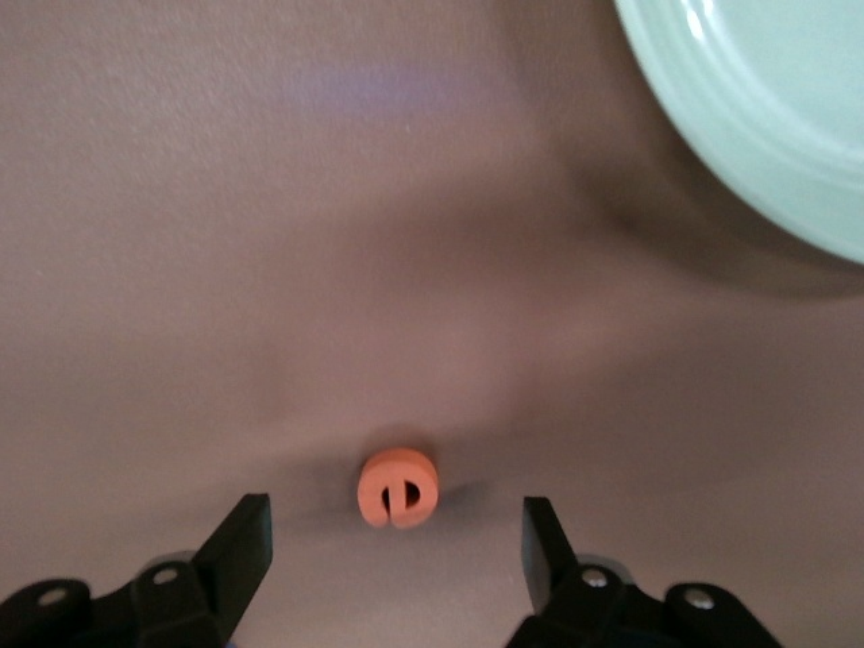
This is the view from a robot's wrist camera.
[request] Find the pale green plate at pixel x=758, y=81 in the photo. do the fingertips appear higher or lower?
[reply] lower
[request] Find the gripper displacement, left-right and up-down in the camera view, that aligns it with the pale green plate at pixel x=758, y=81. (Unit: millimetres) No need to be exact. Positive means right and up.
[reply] [+90, +124]
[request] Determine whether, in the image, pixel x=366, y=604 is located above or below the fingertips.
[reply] below
